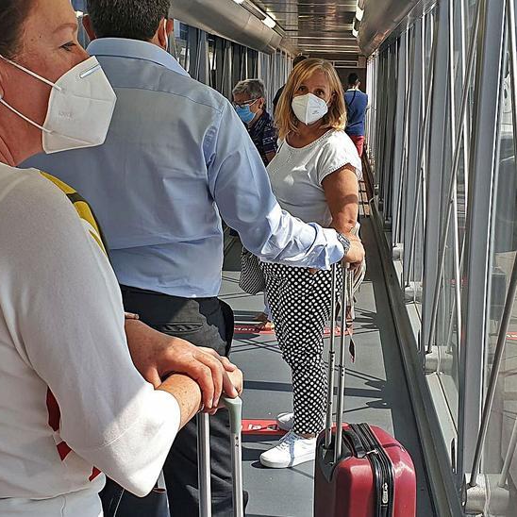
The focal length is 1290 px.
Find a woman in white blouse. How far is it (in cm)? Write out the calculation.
Position in the image: (322, 201)
Edge pixels: (296, 461), (318, 59)
Apparent size = √((318 − 296)² + (461 − 59)²) = 403 px
Actual size ≈ 138.5 cm
Depth = focal length × actual size / apparent size = 1290 × 138.5 / 403 = 443.3 cm
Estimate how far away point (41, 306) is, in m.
1.858
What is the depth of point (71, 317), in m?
1.865
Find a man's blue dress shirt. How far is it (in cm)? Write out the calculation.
Position in the image: (178, 180)
Edge pixels: (89, 45), (313, 267)
Apparent size = √((313 − 89)² + (267 − 45)²) = 315 px
Actual size ≈ 73.6 cm
Depth = focal length × actual size / apparent size = 1290 × 73.6 / 315 = 301.4 cm
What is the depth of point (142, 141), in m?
2.944
